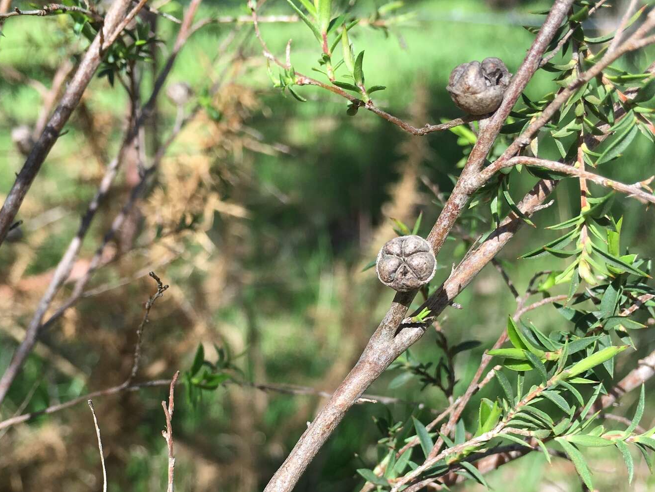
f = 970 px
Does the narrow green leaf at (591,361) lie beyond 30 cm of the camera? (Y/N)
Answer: N
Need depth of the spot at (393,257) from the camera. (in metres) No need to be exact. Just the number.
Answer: 0.14
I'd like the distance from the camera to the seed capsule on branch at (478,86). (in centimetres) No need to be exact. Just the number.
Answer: 15
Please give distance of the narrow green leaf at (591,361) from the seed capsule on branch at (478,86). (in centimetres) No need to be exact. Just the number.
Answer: 5
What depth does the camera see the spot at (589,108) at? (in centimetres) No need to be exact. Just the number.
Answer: 16
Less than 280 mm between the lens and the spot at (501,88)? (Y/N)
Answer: Y
